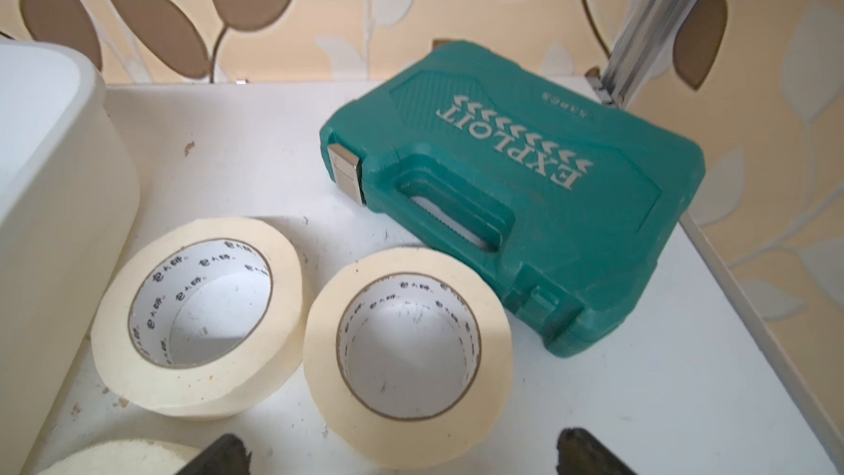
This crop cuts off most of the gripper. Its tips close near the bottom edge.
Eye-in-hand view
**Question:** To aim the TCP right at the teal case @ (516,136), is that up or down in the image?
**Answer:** up

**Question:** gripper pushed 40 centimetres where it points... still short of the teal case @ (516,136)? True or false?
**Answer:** false

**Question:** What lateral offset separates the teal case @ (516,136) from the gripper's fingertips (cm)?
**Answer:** right: 8.6 centimetres

